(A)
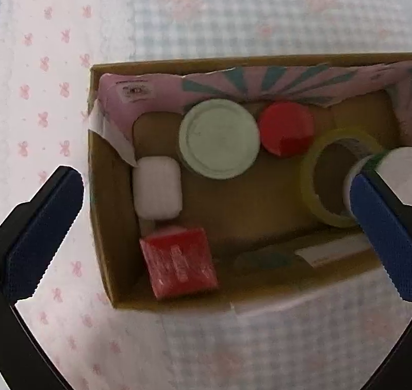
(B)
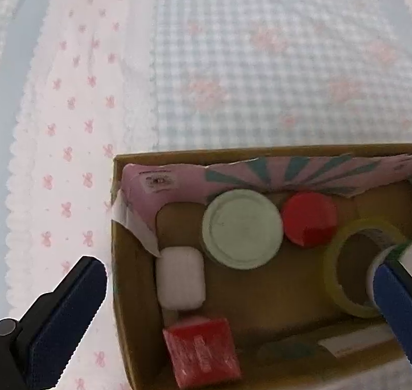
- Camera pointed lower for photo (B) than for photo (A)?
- no
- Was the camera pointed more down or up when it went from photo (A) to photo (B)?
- up
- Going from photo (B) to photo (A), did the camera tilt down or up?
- down
